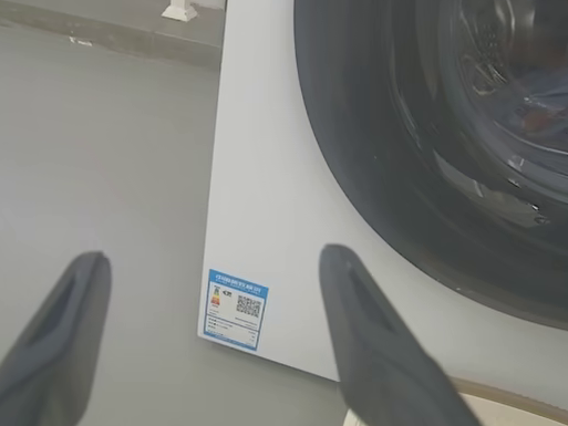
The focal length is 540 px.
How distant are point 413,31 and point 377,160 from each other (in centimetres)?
9.9

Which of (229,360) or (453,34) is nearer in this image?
(453,34)

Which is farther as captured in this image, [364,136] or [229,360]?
[229,360]

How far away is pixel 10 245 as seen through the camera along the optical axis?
29.46 inches

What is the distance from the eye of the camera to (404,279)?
0.522 metres

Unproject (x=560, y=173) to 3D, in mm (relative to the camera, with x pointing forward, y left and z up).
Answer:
(460, -225, 33)

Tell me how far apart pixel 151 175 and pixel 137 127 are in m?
0.174

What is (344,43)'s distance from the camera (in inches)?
15.06

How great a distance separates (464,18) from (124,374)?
0.505 m

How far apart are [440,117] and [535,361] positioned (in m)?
0.272

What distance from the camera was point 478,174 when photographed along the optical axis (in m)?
0.440

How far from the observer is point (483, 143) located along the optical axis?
438 mm

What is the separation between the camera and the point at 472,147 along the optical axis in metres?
0.439

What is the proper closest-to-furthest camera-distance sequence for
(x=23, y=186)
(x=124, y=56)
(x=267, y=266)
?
(x=267, y=266), (x=23, y=186), (x=124, y=56)

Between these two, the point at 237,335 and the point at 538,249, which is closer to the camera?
the point at 538,249

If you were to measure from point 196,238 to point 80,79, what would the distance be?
0.604 m

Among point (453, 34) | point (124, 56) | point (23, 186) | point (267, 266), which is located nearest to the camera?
point (453, 34)

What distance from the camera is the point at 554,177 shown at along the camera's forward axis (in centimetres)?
46.2

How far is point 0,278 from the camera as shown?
69.6 cm

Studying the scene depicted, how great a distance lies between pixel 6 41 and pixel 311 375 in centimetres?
115.6

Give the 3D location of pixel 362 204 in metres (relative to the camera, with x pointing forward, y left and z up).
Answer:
(0.451, -0.064, 0.007)

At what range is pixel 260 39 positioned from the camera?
424 millimetres

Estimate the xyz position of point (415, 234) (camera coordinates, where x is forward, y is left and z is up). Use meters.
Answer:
(0.455, -0.107, -0.017)
